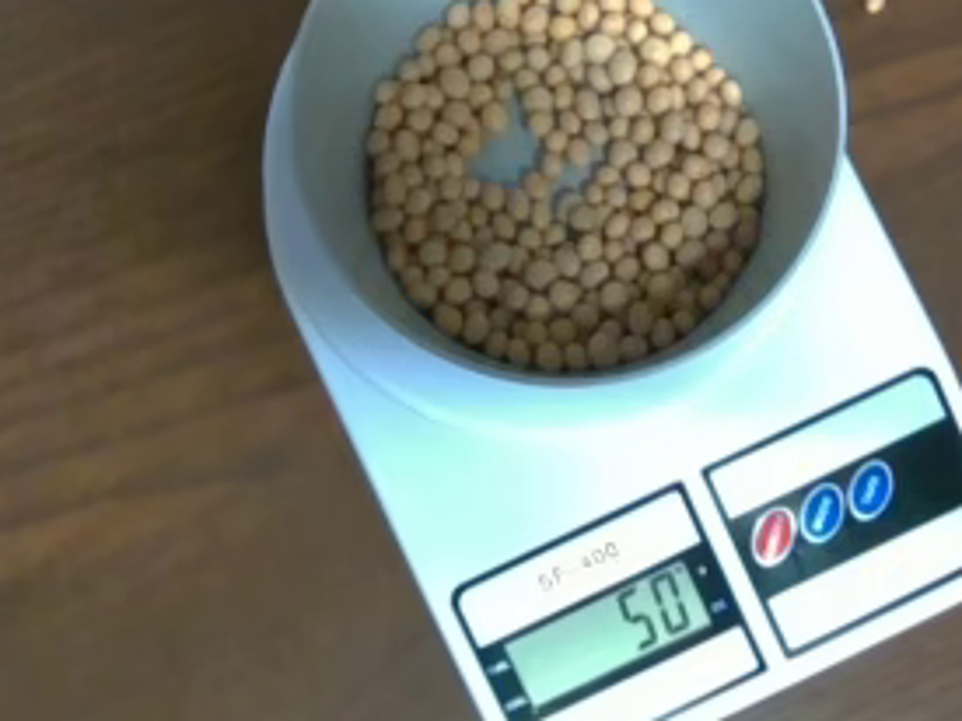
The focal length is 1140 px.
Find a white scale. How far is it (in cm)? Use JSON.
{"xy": [680, 526], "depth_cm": 29.8}
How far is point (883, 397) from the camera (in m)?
0.300
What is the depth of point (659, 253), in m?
0.271
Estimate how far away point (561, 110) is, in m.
0.275
